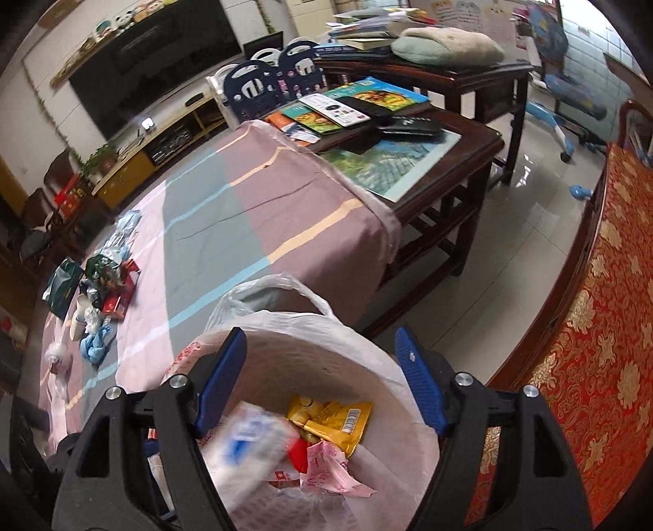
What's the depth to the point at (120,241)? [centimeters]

Approx. 43.1cm

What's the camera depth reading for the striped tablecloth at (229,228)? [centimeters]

Approx. 33.3cm

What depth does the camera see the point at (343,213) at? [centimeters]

Approx. 28.5cm

